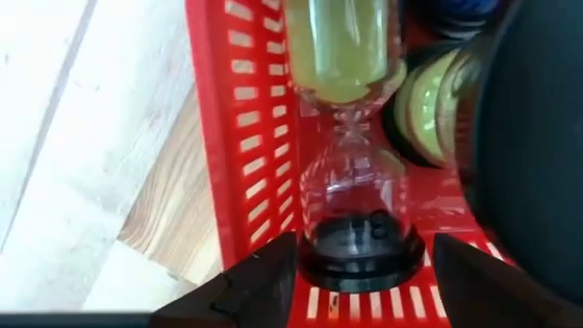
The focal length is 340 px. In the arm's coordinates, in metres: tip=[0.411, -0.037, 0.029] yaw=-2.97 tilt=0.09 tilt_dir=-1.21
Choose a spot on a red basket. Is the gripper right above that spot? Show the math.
Red basket: at (262, 136)
Spot straight below the gripper: (365, 245)
Gap right in the picture ≈ -0.035 m
Gap up in the picture ≈ 0.032 m
Picture right, in the arm's axes = (cos(yaw), sin(yaw)) = (cos(-2.97), sin(-2.97)) = (-0.985, -0.171)
Picture up, in the arm's axes = (-sin(yaw), cos(yaw)) = (0.171, -0.985)
Move = gap right × picture right + gap up × picture up = -0.035 × (-0.985, -0.171) + 0.032 × (0.171, -0.985) = (0.040, -0.026) m
Target = tip + move = (0.411, -0.037) + (0.040, -0.026) = (0.451, -0.063) m
Length of the move = √(0.040² + (-0.026)²) = 0.048 m
Lined up (within 0.02 m)? 0.048 ≥ 0.02, so no
